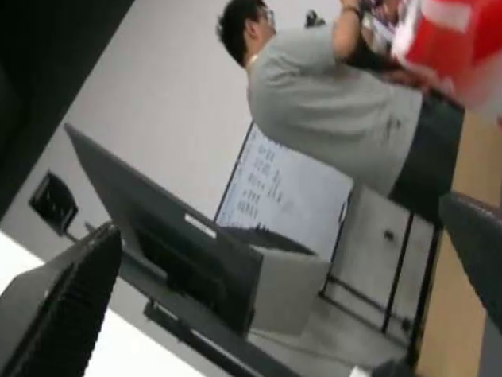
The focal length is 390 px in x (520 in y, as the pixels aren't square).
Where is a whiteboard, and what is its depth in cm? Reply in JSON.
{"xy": [282, 191], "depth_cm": 324.8}
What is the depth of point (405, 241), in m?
3.45
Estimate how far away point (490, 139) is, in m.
0.92
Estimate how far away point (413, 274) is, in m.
3.40
